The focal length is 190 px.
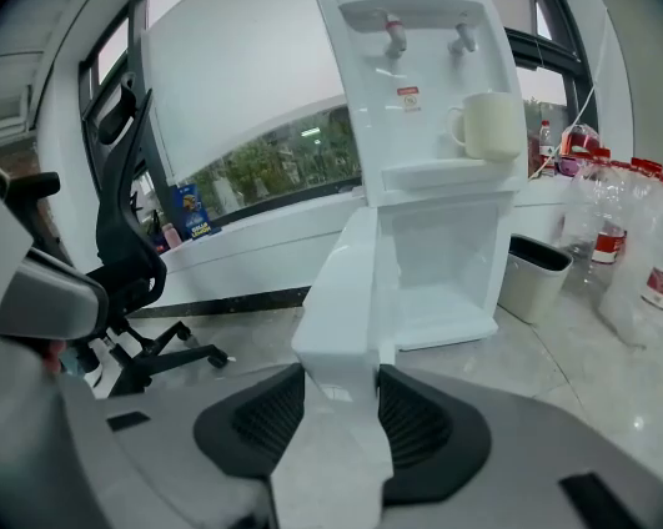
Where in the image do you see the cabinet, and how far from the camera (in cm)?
(452,276), 52.0 cm

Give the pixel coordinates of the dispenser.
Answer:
(418, 61)

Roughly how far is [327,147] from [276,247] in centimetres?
54.5

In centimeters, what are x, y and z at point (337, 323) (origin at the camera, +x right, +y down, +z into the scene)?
(0.3, 3.4, 10.4)

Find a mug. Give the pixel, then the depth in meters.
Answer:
[487,126], 0.175 meters

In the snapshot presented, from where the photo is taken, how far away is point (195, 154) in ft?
2.899

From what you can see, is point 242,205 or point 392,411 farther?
point 242,205

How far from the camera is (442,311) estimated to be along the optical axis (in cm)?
47.6

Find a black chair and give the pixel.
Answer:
(126, 261)

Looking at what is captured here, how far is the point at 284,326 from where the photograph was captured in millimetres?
712

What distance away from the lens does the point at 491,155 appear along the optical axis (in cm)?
19.2

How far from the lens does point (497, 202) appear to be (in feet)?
0.929

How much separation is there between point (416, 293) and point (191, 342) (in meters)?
1.020

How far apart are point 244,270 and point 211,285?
24.0cm

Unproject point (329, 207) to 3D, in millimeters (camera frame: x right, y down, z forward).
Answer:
(-8, -181, 589)

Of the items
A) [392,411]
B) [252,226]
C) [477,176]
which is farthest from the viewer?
[252,226]

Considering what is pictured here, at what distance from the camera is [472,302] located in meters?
0.443

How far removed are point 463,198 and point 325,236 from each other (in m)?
0.435

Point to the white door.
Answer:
[350, 278]

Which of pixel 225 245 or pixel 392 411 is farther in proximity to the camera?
pixel 225 245

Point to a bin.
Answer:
[540,276]

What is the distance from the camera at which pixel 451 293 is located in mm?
512

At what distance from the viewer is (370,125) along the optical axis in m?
0.240
